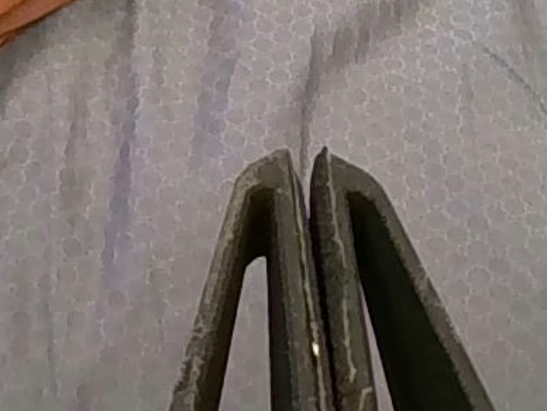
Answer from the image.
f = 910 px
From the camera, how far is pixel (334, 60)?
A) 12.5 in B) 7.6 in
A)
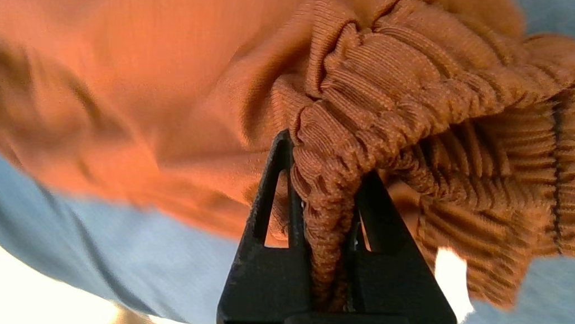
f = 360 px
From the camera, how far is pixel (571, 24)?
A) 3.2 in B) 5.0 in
B)
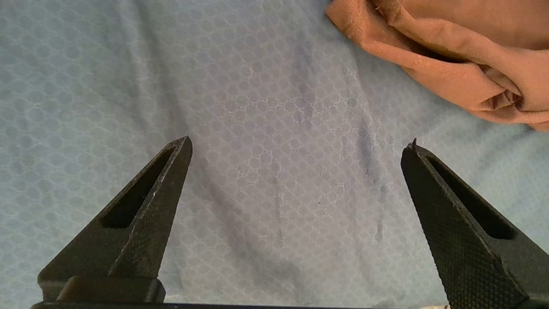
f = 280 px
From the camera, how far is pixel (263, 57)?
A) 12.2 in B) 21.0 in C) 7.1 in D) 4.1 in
C)
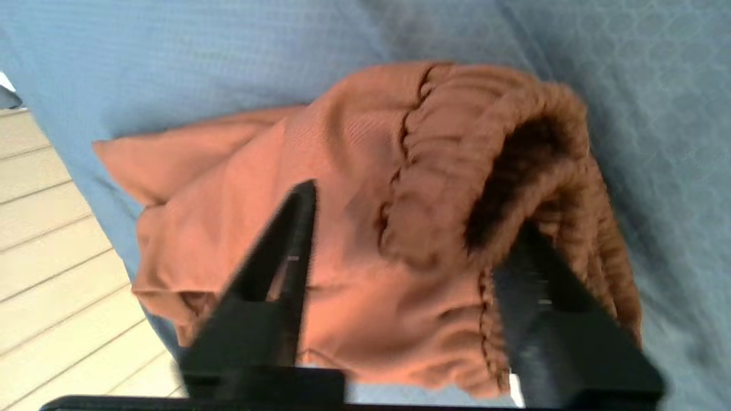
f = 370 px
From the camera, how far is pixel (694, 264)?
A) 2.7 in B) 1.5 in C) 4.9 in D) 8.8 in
C)
